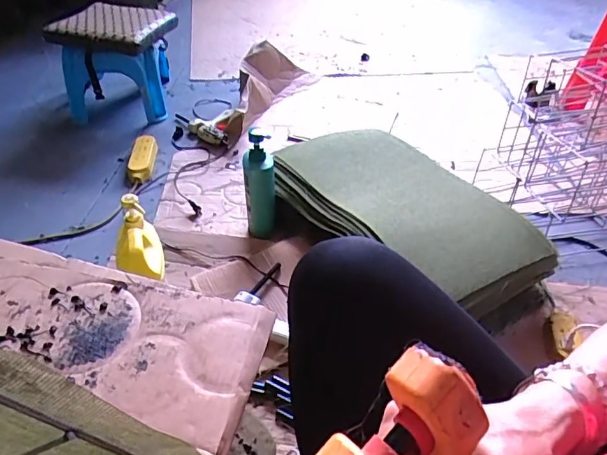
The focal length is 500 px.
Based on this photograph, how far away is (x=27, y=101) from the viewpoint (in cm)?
166.5

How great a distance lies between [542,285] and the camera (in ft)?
3.363

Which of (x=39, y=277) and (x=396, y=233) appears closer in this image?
(x=39, y=277)

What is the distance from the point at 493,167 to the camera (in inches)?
50.37

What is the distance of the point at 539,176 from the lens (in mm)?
1182

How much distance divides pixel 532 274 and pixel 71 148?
1193 millimetres

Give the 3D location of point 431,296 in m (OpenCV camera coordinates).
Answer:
(0.123, 0.066, 0.479)

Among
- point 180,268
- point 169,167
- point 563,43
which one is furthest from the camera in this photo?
point 563,43

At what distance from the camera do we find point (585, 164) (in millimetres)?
1180

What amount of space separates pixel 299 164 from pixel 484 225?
417 mm

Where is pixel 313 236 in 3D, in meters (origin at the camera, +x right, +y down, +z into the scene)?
(0.021, 0.020, 1.052)

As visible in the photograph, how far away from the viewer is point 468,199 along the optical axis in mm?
1073

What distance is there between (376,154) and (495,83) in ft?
3.013

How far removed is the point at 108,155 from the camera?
4.505ft

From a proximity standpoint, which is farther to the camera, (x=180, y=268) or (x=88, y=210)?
(x=88, y=210)

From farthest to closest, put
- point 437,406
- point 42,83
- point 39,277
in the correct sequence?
point 42,83
point 39,277
point 437,406

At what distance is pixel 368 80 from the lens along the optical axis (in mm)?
1795

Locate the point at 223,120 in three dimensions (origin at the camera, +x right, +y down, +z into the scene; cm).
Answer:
(-23.7, -31.6, 147.3)

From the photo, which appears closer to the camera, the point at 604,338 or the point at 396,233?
the point at 604,338

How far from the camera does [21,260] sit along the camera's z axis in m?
0.585

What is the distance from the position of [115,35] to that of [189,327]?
1.076 meters

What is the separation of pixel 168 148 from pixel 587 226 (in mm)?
1102

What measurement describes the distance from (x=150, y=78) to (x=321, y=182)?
715 mm
